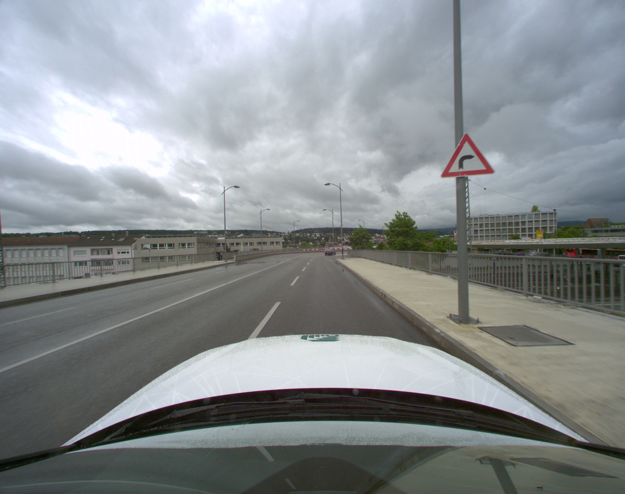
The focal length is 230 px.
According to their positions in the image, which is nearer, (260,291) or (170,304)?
(170,304)

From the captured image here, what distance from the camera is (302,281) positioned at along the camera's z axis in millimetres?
10511

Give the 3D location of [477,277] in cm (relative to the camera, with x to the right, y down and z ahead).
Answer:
(507, 100, 740)

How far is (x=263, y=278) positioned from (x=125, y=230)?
72.7 m

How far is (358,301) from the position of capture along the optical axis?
6.52 m

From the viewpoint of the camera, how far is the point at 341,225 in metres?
26.7

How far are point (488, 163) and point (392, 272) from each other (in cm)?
790

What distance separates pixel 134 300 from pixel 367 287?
25.1 ft

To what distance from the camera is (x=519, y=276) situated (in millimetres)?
5692

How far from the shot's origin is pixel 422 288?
701 centimetres

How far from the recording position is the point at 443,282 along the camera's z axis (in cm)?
800

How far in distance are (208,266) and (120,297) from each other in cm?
1374

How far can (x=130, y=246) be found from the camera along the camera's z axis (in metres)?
59.9

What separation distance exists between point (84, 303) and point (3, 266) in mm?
6432

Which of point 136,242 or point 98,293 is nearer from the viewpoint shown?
point 98,293

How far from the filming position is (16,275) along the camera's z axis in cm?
1019

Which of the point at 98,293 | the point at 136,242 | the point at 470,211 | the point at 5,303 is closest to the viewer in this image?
the point at 5,303

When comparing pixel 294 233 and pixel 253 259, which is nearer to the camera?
pixel 253 259

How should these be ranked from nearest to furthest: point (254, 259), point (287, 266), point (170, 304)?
point (170, 304)
point (287, 266)
point (254, 259)

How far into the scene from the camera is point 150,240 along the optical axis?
6062cm

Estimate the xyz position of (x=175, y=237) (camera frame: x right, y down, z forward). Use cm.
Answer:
(-3719, -214, 6151)

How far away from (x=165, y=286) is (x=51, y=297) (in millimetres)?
3630

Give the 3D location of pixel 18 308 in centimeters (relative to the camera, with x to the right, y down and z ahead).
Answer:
(-888, 184, 697)
